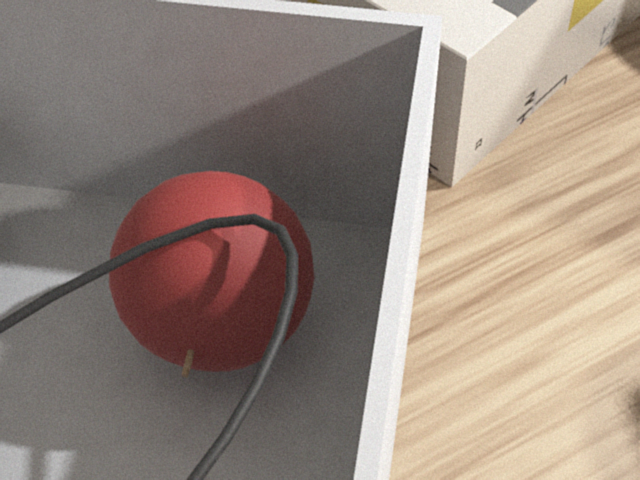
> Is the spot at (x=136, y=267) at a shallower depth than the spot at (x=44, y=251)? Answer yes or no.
Yes.
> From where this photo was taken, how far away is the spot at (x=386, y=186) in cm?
47.7 cm.
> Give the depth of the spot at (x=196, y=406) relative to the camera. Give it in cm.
44.7 cm.
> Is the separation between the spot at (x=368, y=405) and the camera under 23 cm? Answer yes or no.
No.
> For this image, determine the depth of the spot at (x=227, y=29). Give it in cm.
42.1 cm.
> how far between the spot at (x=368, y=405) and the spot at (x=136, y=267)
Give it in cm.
12.8 cm.
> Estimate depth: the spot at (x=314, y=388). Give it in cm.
45.1 cm.
